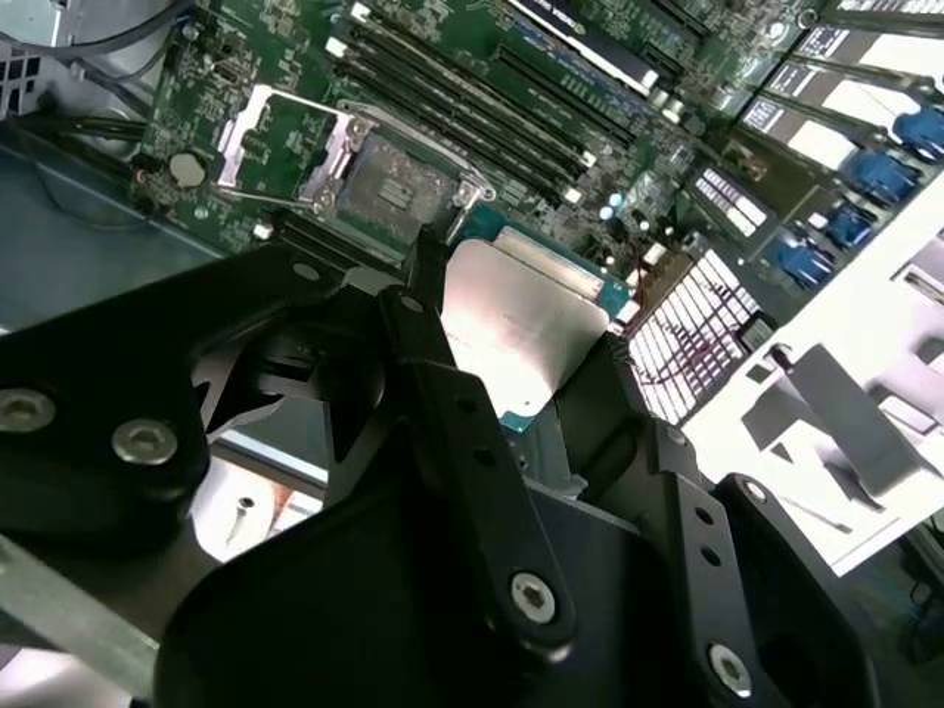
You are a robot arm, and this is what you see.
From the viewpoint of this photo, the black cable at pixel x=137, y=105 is 343 mm away.
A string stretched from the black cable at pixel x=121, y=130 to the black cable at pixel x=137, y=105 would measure 18 mm.
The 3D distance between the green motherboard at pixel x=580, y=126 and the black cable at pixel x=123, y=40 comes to 229 mm.
